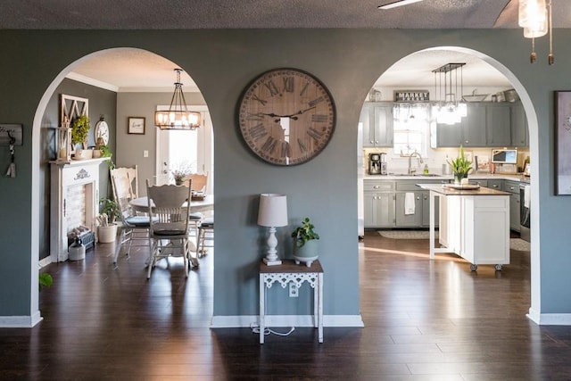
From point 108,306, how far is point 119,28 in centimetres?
232

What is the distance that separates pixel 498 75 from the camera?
7.11 m

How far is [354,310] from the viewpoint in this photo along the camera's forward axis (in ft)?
12.2

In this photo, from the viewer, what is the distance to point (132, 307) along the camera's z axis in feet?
13.6

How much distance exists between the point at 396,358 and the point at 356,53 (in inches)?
87.7

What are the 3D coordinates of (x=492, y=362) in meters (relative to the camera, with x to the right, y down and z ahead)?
(1.31, 1.10, 3.03)

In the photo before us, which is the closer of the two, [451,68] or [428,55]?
[428,55]

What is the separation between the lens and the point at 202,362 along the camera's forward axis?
3045 mm

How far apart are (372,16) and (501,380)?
250 centimetres

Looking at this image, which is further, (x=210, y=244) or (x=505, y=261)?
(x=210, y=244)

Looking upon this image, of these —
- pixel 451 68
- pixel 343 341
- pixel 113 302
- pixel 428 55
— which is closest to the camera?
pixel 343 341

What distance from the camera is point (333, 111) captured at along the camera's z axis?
3.65 metres

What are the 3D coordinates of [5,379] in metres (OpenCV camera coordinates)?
(-1.65, 1.11, 2.81)

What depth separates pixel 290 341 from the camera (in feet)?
11.2

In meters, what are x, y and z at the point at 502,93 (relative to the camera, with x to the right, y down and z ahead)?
(3.69, -1.65, 8.09)

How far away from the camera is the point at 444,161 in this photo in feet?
27.8

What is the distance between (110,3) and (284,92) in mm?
1336

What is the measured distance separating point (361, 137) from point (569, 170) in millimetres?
4413

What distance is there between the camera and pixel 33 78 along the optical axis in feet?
12.0

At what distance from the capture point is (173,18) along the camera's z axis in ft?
11.1

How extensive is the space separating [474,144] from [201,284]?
218 inches

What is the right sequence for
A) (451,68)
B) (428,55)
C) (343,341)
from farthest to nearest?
1. (451,68)
2. (428,55)
3. (343,341)

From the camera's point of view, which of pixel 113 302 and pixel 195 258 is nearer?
pixel 113 302
